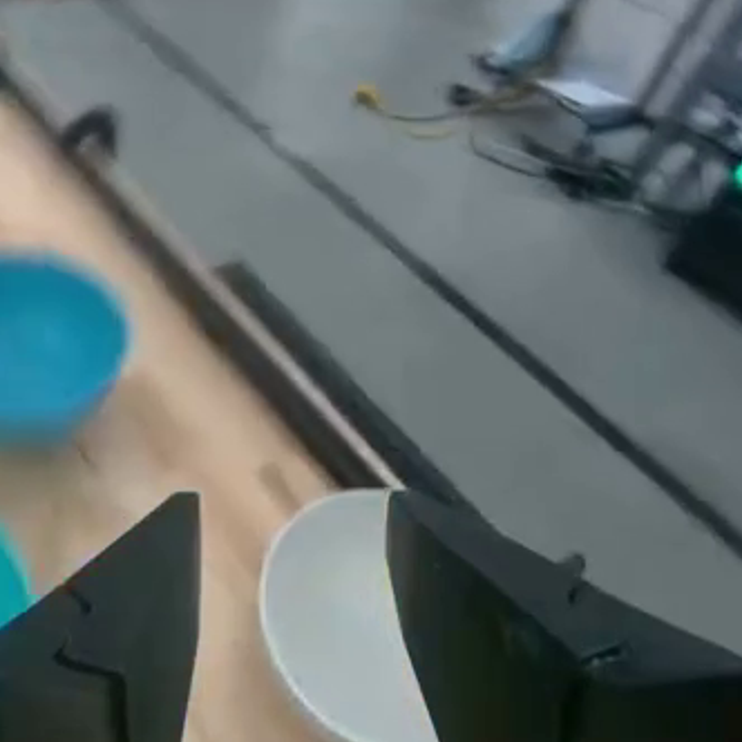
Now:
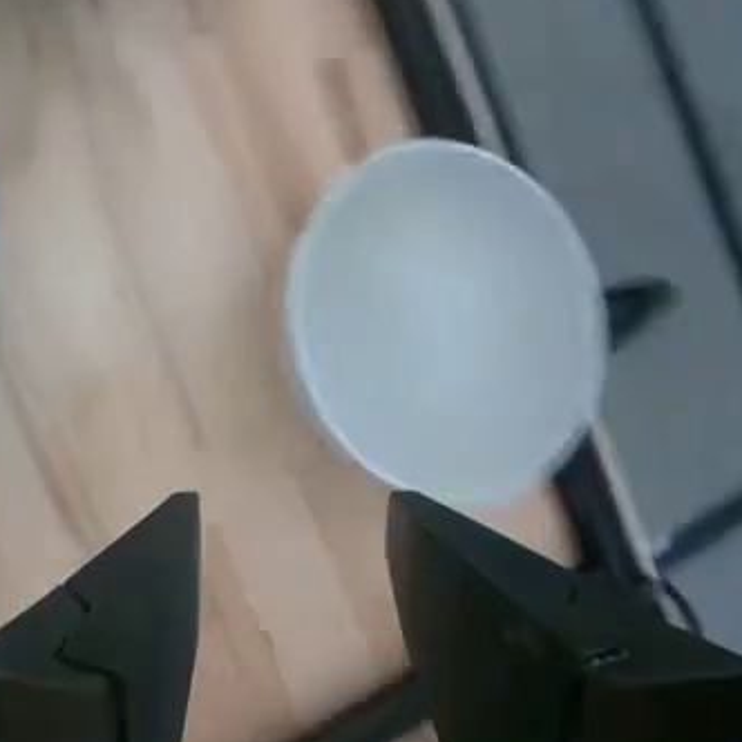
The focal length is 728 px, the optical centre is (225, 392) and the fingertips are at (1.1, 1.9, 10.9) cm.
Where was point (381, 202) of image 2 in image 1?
[315, 543]
